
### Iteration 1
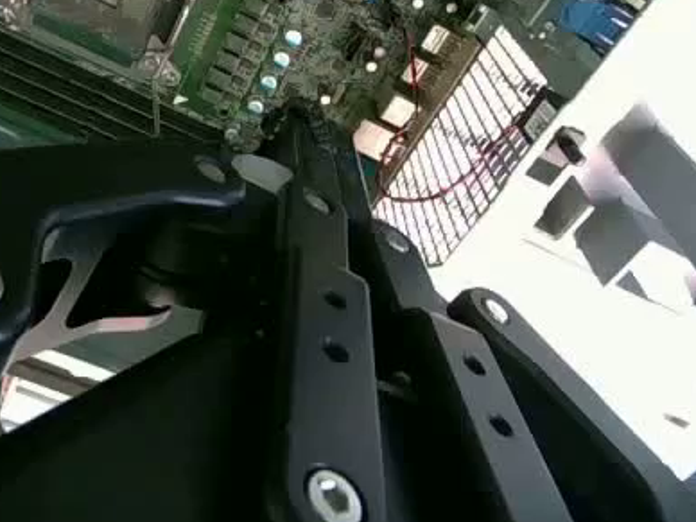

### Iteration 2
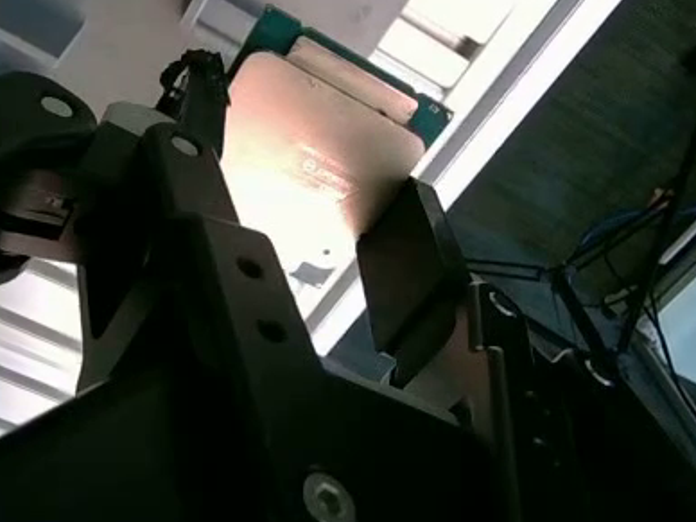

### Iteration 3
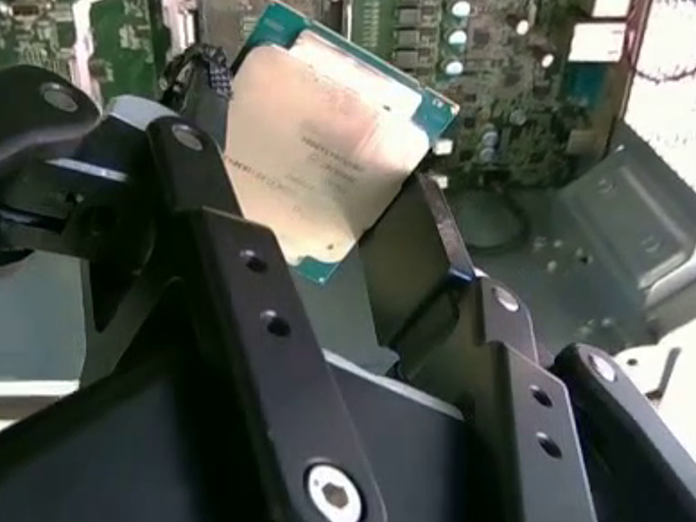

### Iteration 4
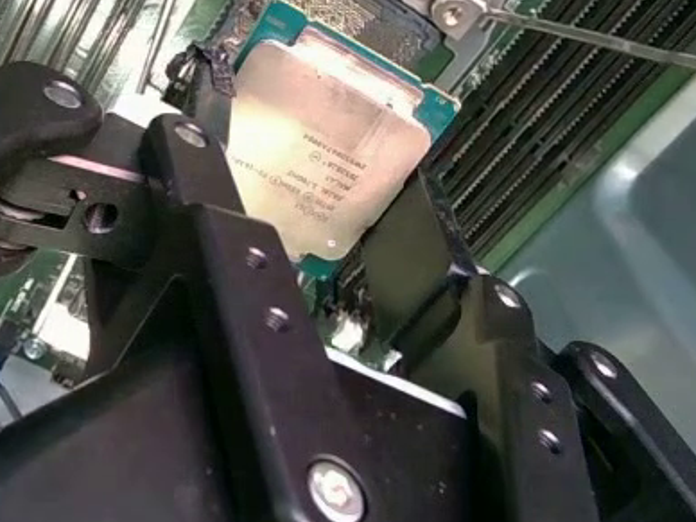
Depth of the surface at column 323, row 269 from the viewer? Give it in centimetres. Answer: Roughly 17.0 centimetres.
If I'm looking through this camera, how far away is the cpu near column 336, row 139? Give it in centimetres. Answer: Somewhere near 14.8 centimetres.
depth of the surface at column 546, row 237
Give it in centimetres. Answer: Approximately 22.5 centimetres.
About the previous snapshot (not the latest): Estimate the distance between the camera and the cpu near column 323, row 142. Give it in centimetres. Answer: Its depth is about 15.0 centimetres.
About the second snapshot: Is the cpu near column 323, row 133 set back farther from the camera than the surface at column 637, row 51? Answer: no
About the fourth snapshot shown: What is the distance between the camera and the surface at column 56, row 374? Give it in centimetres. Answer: I'd estimate 24.7 centimetres.
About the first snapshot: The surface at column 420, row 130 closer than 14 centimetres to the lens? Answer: no
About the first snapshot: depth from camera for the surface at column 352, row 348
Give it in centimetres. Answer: About 8.9 centimetres from the camera.
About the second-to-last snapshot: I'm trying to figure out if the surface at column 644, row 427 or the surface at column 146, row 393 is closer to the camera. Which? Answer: The surface at column 146, row 393 is closer.
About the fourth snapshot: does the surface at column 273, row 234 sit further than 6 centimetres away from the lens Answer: yes
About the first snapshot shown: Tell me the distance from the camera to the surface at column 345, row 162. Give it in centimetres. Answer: 14.9 centimetres.
